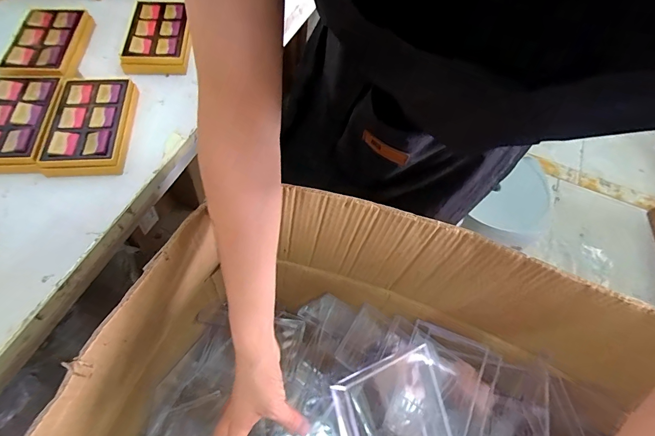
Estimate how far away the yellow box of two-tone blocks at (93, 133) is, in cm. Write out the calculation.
Opposite edges: (39, 170), (135, 84)
Actual size: about 18.7 cm
Size in pixels = sqrt((135 - 39)^2 + (170 - 84)^2) = 129 px
Focal length: about 360 px
Depth = focal length * actual size / size in pixels = 360 * 18.7 / 129 = 52.2 cm
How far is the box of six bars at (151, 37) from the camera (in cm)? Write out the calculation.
Opposite edges: (155, 1), (155, 74)
Actual size: about 12.9 cm
Size in pixels = 74 - 1 = 73 px
Depth = focal length * actual size / size in pixels = 360 * 12.9 / 73 = 63.6 cm
